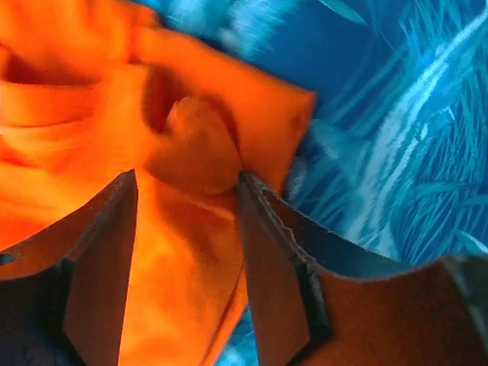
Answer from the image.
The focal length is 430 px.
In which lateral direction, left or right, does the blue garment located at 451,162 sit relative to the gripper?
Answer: Right, as far as I can tell.
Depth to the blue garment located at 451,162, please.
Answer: 125 mm.
